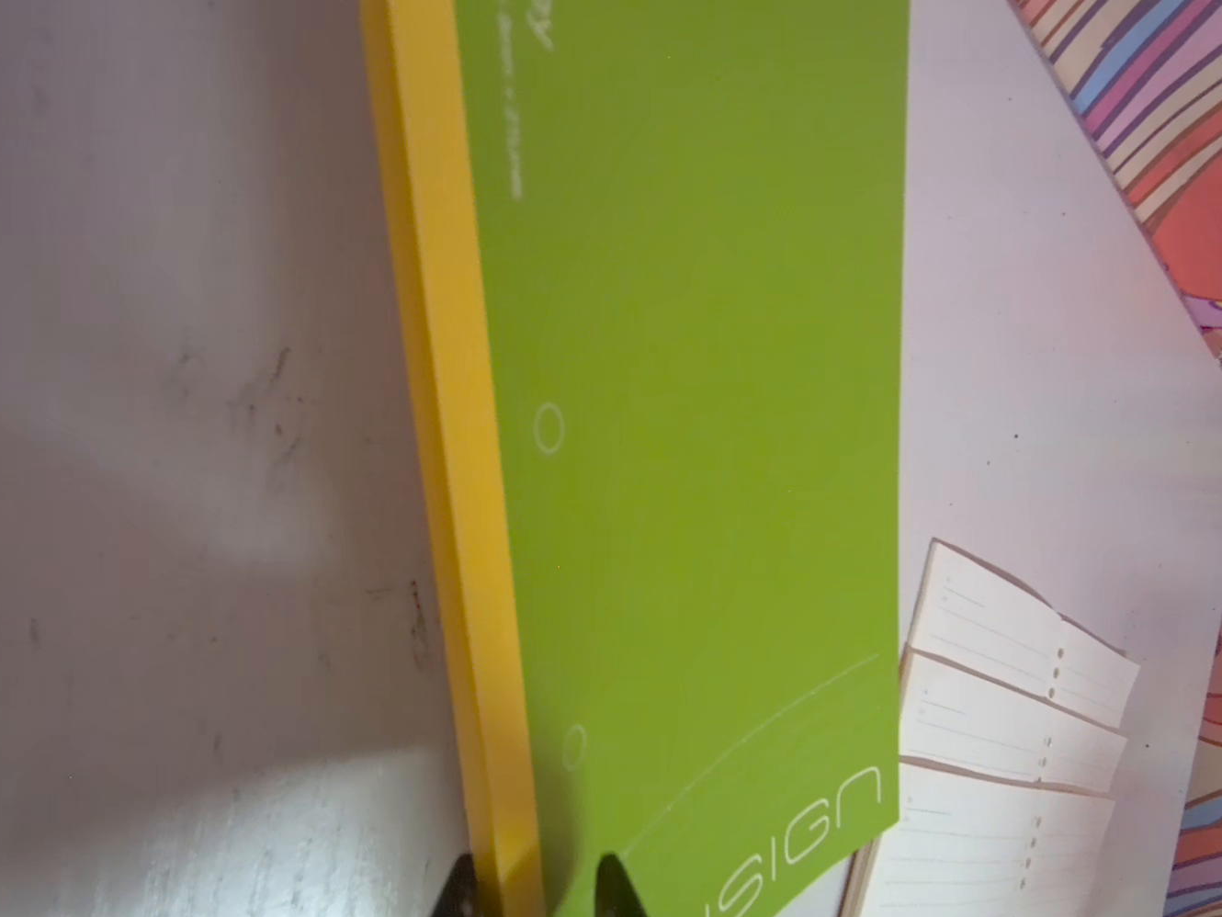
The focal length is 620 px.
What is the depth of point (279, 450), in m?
0.10
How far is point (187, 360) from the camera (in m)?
0.09
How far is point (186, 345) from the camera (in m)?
0.09
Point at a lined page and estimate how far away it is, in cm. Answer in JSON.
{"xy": [968, 725], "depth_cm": 25.5}
